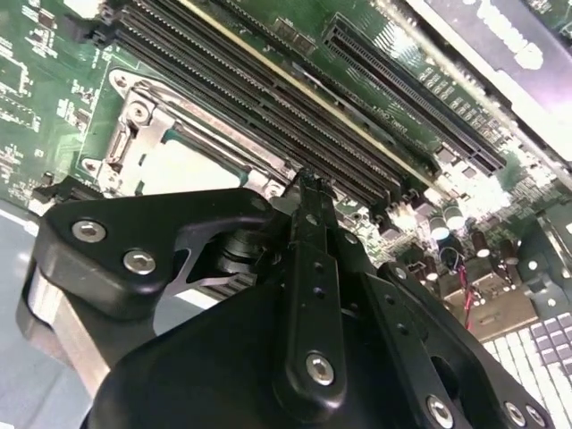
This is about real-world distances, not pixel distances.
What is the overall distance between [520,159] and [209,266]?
13.7 centimetres

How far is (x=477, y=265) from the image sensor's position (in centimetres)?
18.6

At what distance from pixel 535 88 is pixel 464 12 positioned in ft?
0.066

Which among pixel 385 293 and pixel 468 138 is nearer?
pixel 385 293

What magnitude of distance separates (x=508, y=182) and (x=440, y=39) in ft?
0.401

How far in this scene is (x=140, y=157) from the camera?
16.6 centimetres

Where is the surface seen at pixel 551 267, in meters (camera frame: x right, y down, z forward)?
(0.125, 0.026, 0.164)

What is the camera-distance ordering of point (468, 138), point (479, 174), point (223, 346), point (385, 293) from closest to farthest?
point (223, 346) → point (385, 293) → point (468, 138) → point (479, 174)

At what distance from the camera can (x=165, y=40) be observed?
0.132 metres

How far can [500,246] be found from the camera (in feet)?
0.593

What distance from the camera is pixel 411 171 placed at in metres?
0.150

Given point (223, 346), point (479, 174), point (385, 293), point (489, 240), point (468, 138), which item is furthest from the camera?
point (489, 240)

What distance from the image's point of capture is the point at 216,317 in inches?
2.80

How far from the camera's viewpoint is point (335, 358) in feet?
0.217

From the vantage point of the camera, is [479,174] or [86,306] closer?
[86,306]

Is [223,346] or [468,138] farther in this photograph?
[468,138]

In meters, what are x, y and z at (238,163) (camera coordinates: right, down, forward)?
(-0.021, -0.023, 0.164)

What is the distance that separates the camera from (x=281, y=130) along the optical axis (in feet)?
0.503

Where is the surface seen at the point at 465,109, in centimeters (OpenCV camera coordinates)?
(7.1, -4.1, 13.8)

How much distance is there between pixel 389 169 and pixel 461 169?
3.1 centimetres

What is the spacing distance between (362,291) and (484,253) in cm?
11.1

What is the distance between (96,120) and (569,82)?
172mm

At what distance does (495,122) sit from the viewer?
0.140 meters
